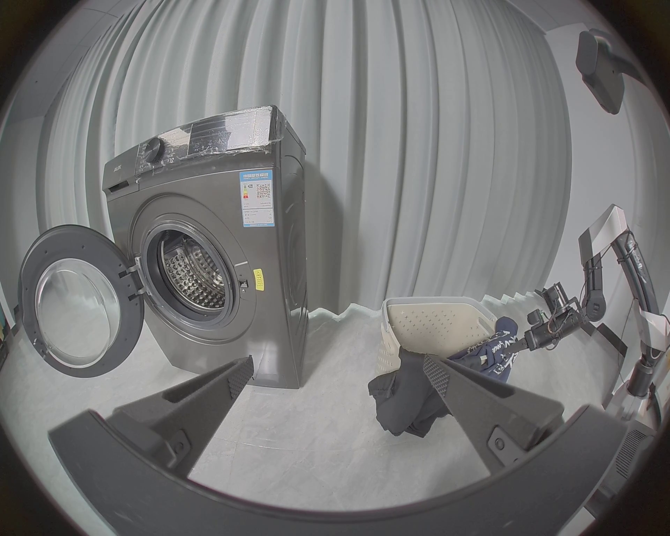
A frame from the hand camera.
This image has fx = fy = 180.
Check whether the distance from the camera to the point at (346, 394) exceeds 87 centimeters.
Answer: No.
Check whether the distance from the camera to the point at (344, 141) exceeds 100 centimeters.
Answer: No.
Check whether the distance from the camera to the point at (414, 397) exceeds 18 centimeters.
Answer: Yes.
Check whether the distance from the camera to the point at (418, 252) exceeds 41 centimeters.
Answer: Yes.
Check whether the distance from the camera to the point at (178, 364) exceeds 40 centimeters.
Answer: Yes.
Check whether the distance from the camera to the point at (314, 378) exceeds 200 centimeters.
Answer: No.
